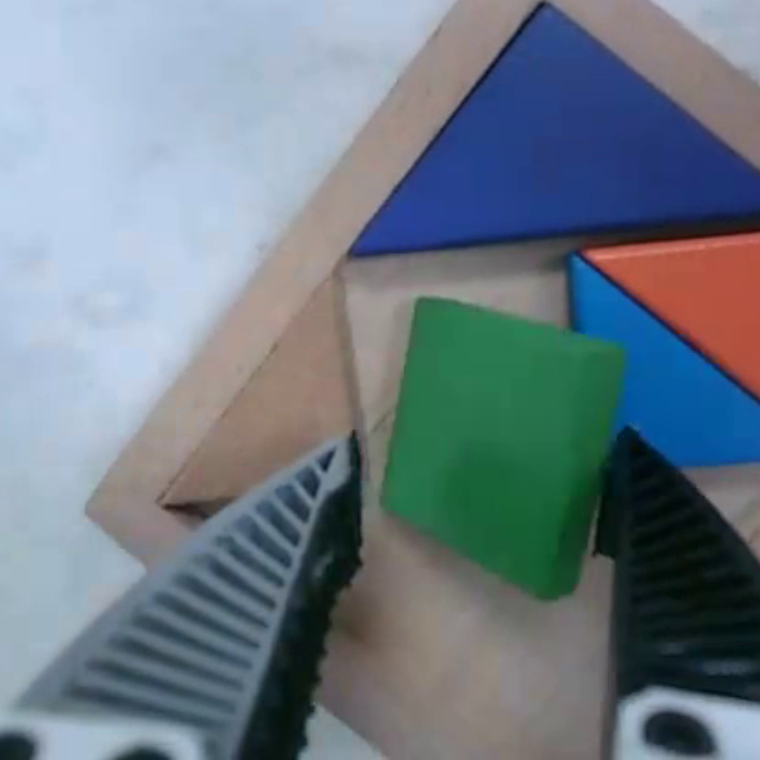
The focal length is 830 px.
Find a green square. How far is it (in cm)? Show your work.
Pixel: (507, 397)
Edges: (474, 559), (523, 320)
Apparent size = √((523 − 474)² + (559 − 320)²) = 244 px
Physical size ≈ 3.6 cm
Distance from the camera = focal length × physical size ÷ apparent size = 830 × 3.6 ÷ 244 = 12.2 cm
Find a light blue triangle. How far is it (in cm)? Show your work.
Pixel: (691, 410)
Edges: (635, 426), (697, 351)
Apparent size = √((697 − 635)² + (426 − 351)²) = 97 px
Physical size ≈ 1.4 cm
Distance from the camera = focal length × physical size ÷ apparent size = 830 × 1.4 ÷ 97 = 12.0 cm
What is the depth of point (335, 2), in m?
0.13
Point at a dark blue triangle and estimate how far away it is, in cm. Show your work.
Pixel: (564, 144)
Edges: (555, 10), (576, 231)
Apparent size = √((576 − 555)² + (231 − 10)²) = 222 px
Physical size ≈ 3.2 cm
Distance from the camera = focal length × physical size ÷ apparent size = 830 × 3.2 ÷ 222 = 12.0 cm
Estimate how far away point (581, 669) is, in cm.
13.7
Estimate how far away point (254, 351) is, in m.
0.13
